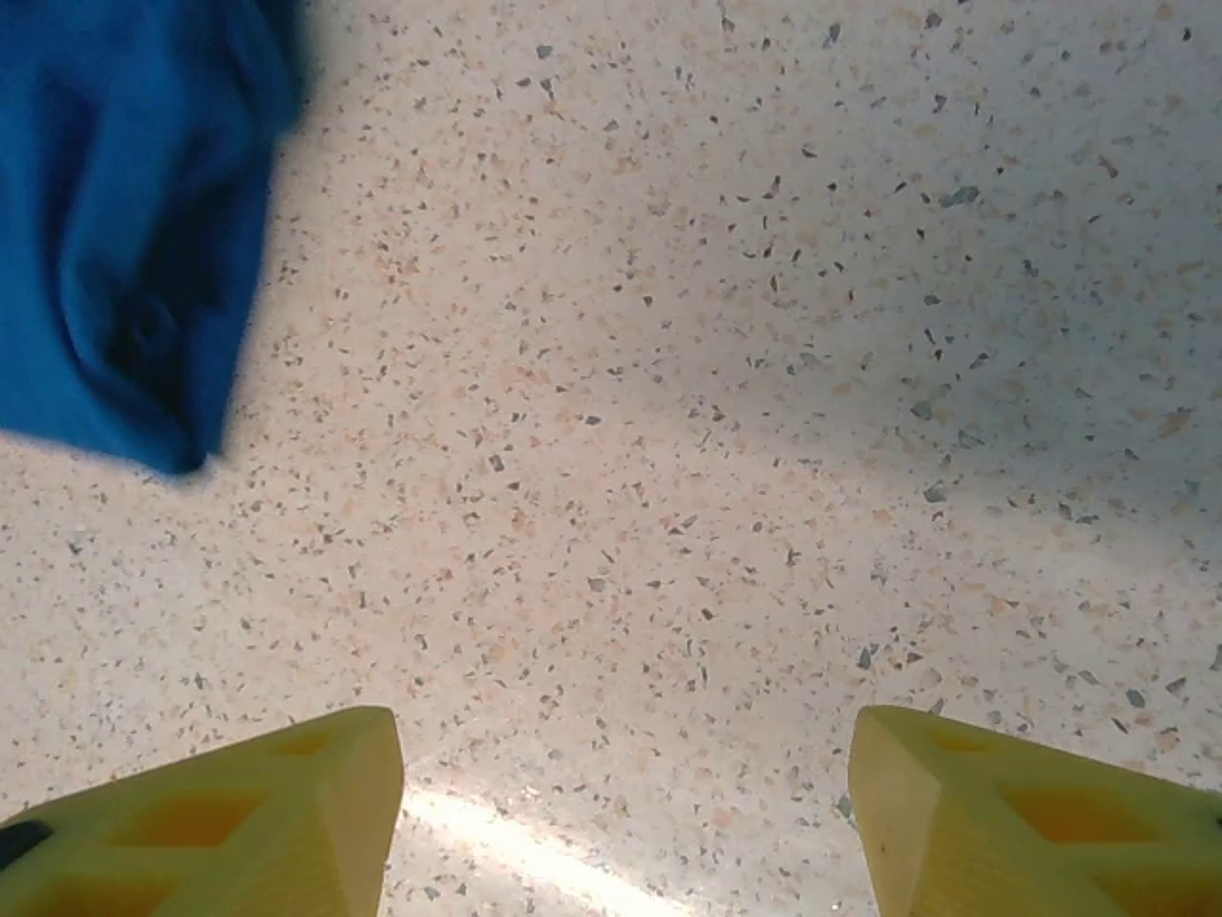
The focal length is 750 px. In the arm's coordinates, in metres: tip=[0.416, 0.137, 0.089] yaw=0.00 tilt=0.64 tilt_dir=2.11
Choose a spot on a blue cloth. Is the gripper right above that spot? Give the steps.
Blue cloth: pixel (146, 109)
Spot straight below the gripper: (748, 648)
Gap right in the picture ≈ -0.157 m
Gap up in the picture ≈ 0.142 m
Picture right, in the arm's axes = (cos(yaw), sin(yaw)) = (cos(0.00), sin(0.00)) = (1.000, 0.000)
Picture up, in the arm's axes = (-sin(yaw), cos(yaw)) = (0.000, 1.000)
Move = gap right × picture right + gap up × picture up = -0.157 × (1.000, 0.000) + 0.142 × (0.000, 1.000) = (-0.157, 0.142) m
New position = tip + move = (0.416, 0.137) + (-0.157, 0.142) = (0.259, 0.279) m
Distance to move = √((-0.157)² + 0.142²) = 0.212 m
Lined up (within 0.02 m)? 0.212 ≥ 0.02, so no
